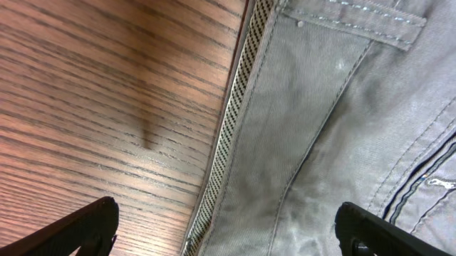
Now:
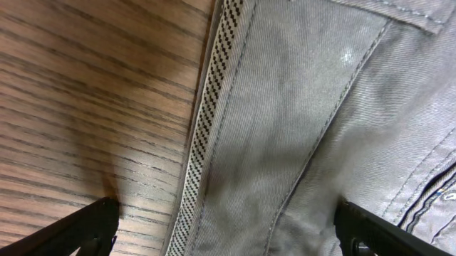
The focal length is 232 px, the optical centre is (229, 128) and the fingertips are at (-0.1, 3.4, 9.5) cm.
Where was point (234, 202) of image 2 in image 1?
[252, 175]
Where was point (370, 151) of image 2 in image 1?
[363, 141]
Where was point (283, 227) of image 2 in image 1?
[290, 200]
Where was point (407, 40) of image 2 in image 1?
[385, 54]
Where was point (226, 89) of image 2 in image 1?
[249, 88]
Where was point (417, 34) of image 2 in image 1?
[393, 50]
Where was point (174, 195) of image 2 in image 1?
[204, 170]
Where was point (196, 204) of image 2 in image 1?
[224, 174]
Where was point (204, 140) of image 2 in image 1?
[230, 126]
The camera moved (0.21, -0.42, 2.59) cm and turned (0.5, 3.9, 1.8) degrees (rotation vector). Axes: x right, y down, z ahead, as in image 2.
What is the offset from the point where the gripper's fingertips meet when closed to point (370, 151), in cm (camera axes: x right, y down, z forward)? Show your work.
Match in image 1: (363, 141)
Lens distortion: small
Without the rotation = (363, 141) rotated by (-0.5, -3.9, -1.8) degrees = (343, 139)
Shift in x = 343 − 370 = -27 px
Pixels from centre = 343 − 229 = 114 px
Depth = (focal length × move right − pixels from centre × move ahead) / shift = (232 × 0.21 − 114 × 2.59) / (-27) = (48.72 − 295.26) / (-27) = -246.54 / (-27) = 9.1 cm
Right of the camera = (x − centre x) × depth / focal length = (370 − 229) × 9.1 / 232 = 5.5 cm
Down from the camera = (y − centre y) × depth / focal length = (151 − 128) × 9.1 / 232 = 0.9 cm
From the fingertips = (right, down, depth) − fingertips = (5.5, 0.9, 9.1) − (-0.1, 3.4, 9.5) = (5.6, -2.5, -0.4) cm
Would the fingertips close on that exact spot? no
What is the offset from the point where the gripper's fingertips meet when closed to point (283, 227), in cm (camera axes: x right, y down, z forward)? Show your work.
Match in image 1: (290, 200)
Lens distortion: small
Without the rotation = (290, 200) rotated by (-0.5, -3.9, -1.8) degrees = (276, 199)
Shift in y = 199 − 227 = -28 px
Pixels from centre = 199 − 128 = 71 px
Depth = (focal length × move down − pixels from centre × move ahead) / shift = (232 × (-0.42) − 71 × 2.59) / (-28) = (-97.44 − 183.89) / (-28) = -281.33 / (-28) = 10.0 cm
Right of the camera = (x − centre x) × depth / focal length = (283 − 229) × 10.0 / 232 = 2.3 cm
Down from the camera = (y − centre y) × depth / focal length = (227 − 128) × 10.0 / 232 = 4.3 cm
From the fingertips = (right, down, depth) − fingertips = (2.3, 4.3, 10.0) − (-0.1, 3.4, 9.5) = (2.4, 0.9, 0.5) cm
Would the fingertips close on that exact spot? maybe
